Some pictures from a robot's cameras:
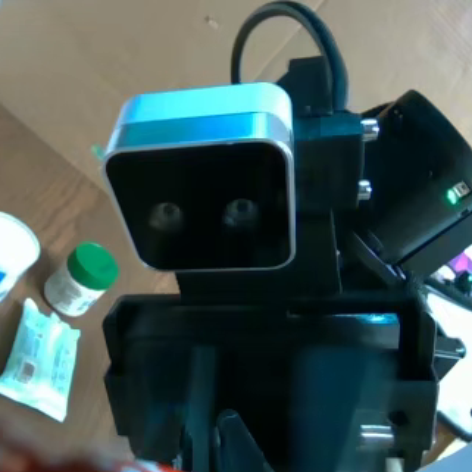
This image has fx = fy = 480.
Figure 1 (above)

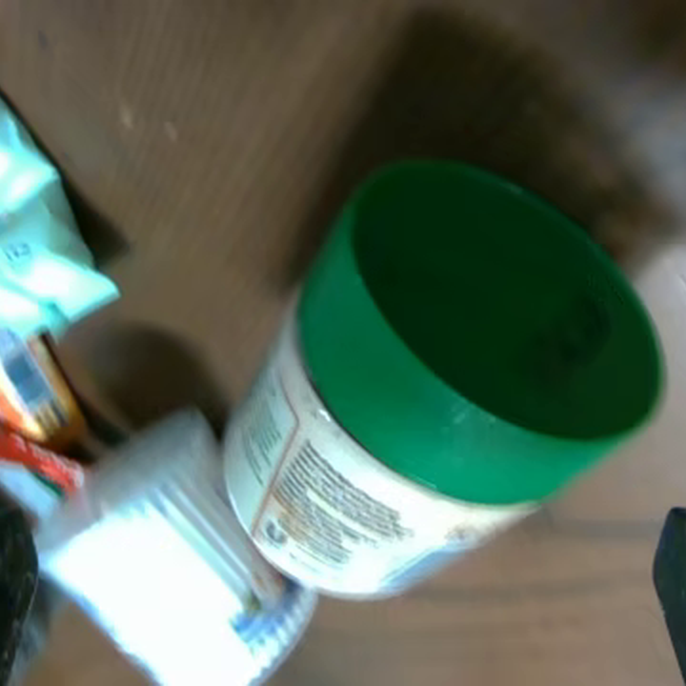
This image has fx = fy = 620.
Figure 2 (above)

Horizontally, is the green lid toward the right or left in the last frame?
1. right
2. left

1. right

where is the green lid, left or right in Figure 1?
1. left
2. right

1. left

